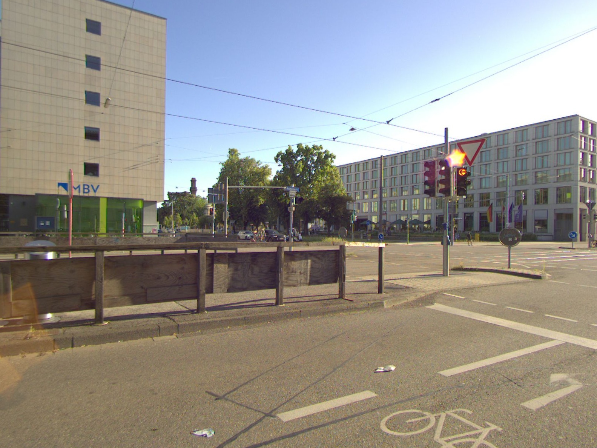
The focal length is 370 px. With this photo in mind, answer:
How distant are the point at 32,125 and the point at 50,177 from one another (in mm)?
4538

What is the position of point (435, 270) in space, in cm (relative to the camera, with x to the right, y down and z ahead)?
(451, 147, 1260)

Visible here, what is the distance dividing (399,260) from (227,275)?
11981mm

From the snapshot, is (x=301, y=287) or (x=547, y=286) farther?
(x=547, y=286)

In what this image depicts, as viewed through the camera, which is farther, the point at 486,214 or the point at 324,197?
the point at 486,214

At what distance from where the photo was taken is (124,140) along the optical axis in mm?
36280

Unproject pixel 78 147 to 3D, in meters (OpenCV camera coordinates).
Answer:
(-20.85, -6.99, 34.06)

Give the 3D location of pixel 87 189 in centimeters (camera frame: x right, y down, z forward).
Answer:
(-1824, -287, 3102)

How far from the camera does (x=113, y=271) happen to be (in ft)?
16.5

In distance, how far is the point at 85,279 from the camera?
4.82m

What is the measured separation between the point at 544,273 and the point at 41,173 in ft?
123

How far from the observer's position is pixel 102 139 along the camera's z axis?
35208 mm

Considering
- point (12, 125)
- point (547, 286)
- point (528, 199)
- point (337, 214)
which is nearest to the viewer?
point (547, 286)

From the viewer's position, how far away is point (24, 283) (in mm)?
4463

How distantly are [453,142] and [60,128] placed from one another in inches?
1382

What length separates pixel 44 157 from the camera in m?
32.6

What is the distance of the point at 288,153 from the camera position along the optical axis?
2555 inches

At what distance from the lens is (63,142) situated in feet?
110

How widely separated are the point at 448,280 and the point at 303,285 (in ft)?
14.1

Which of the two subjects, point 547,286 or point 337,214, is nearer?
point 547,286

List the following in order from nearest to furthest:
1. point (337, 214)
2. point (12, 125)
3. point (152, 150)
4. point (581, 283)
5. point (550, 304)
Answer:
point (550, 304) → point (581, 283) → point (12, 125) → point (152, 150) → point (337, 214)

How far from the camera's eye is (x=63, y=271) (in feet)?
15.4

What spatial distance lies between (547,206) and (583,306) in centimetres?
8150
